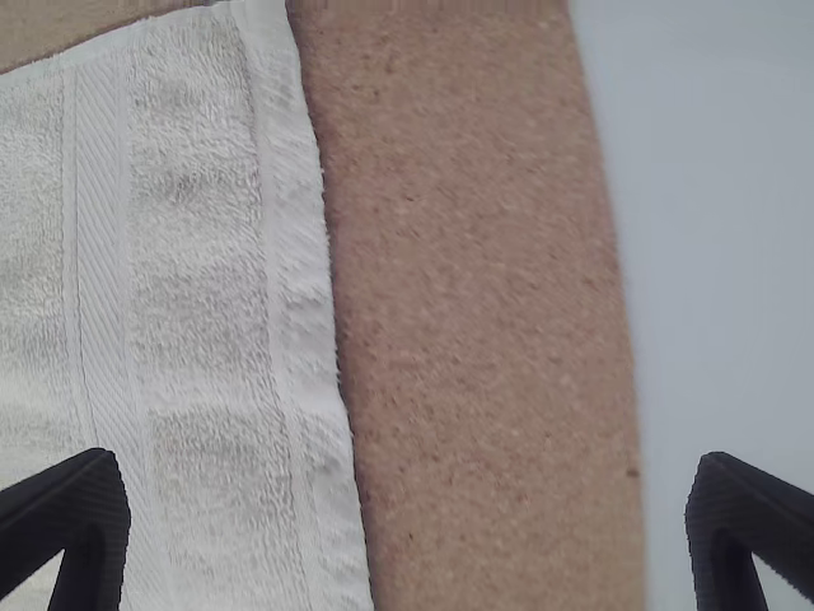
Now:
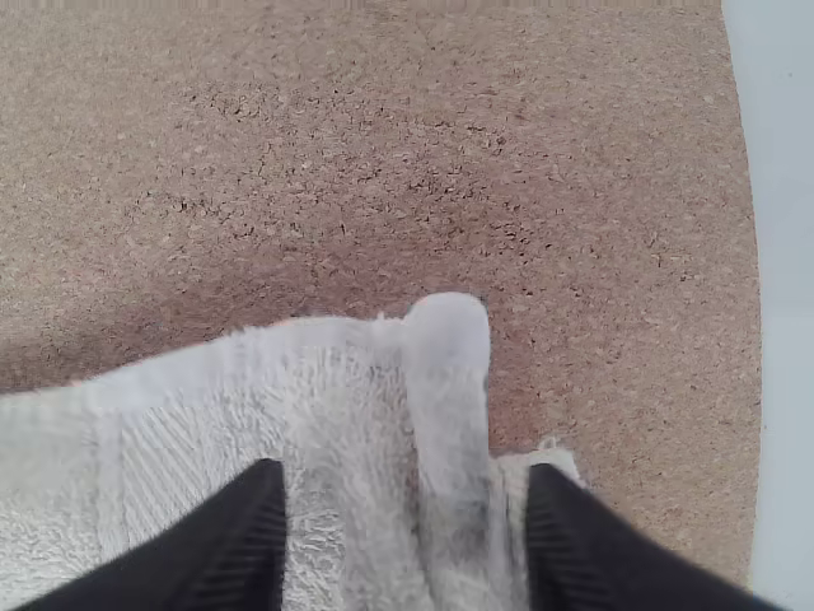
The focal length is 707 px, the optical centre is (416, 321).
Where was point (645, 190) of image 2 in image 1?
[496, 111]
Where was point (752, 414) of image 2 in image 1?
[611, 274]
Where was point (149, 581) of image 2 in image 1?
on the gripper
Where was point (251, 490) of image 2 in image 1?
on the gripper
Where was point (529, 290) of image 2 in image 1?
[410, 201]
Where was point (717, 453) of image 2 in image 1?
[584, 308]
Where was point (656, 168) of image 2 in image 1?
[505, 93]
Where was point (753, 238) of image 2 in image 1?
[597, 134]
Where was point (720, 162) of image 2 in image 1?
[562, 78]
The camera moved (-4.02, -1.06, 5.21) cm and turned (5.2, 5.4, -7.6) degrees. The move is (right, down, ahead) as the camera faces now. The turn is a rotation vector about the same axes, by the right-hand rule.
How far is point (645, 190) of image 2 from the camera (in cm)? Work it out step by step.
Match in image 1: (496, 111)
Lens distortion: too large to triangulate
Estimated depth: about 14.7 cm
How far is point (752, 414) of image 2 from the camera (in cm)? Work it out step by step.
Match in image 1: (611, 274)
Lens distortion: too large to triangulate
Estimated depth: about 14.3 cm
